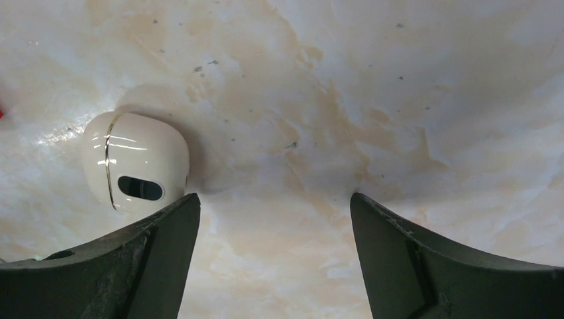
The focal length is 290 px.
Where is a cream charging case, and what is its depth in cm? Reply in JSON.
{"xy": [136, 162], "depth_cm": 12.3}
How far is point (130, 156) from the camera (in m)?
0.122
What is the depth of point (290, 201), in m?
0.156
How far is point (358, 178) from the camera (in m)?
0.143
